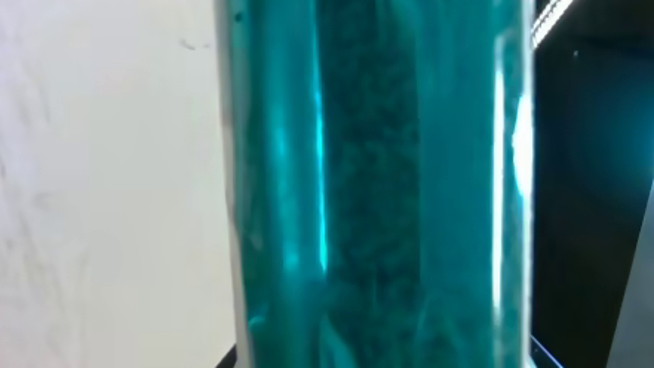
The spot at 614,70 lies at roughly 2116 mm from the camera.
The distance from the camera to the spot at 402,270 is 60 mm.
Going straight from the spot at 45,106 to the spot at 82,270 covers 152 mm.
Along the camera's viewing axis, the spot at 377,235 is 60 mm out.
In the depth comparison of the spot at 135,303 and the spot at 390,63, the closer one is the spot at 390,63.
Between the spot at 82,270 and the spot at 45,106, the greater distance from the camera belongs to the spot at 82,270.
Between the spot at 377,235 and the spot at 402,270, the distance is 6 mm.
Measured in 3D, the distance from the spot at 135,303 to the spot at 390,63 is 477 mm.
